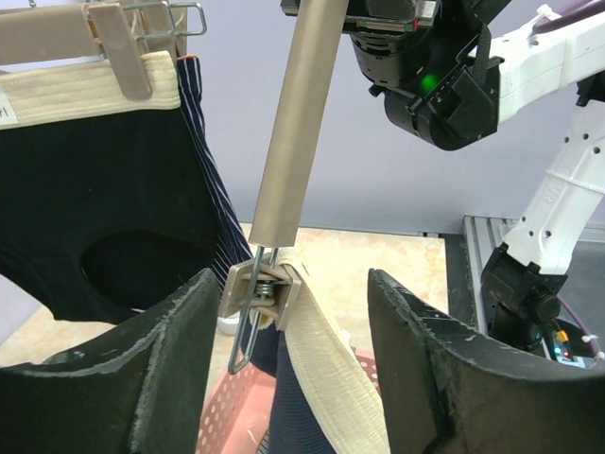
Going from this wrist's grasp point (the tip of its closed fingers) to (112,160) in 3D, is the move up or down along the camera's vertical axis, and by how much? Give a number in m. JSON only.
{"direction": "up", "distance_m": 0.067}

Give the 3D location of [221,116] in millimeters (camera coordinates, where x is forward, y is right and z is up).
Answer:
(849, -169, 230)

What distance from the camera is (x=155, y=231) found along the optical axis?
12.39 inches

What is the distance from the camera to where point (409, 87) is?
302 mm

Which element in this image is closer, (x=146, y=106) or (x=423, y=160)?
(x=146, y=106)

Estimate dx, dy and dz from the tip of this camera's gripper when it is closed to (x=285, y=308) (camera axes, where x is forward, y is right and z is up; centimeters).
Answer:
(1.3, -0.3, -1.3)

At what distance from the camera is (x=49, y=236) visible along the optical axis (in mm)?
336

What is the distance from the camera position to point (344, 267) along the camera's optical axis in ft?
2.483

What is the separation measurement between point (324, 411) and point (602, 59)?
14.61 inches

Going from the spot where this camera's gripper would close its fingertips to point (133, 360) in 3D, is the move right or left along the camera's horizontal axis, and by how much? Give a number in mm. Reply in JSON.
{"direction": "left", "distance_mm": 25}

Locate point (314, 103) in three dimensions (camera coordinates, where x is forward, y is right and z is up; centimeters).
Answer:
(14.4, 0.4, 4.4)

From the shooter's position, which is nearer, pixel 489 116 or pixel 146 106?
pixel 146 106

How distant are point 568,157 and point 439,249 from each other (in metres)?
0.357

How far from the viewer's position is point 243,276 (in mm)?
150

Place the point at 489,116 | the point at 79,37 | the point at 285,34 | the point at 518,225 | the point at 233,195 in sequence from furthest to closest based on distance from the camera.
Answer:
the point at 233,195
the point at 285,34
the point at 518,225
the point at 489,116
the point at 79,37

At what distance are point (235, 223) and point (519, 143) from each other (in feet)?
2.024

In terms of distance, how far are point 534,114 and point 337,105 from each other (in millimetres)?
339

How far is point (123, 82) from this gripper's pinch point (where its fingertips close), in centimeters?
19.0

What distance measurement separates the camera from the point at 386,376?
11.6cm

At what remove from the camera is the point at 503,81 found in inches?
12.34

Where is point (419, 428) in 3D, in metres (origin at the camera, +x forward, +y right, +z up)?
(0.088, 0.025, -0.044)

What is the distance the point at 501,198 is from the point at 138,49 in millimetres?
743

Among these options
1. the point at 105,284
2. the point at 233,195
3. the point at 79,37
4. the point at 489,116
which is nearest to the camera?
the point at 79,37

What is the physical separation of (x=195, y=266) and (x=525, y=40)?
33.0 cm

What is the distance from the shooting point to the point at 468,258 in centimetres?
75.3

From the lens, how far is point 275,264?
0.512 feet
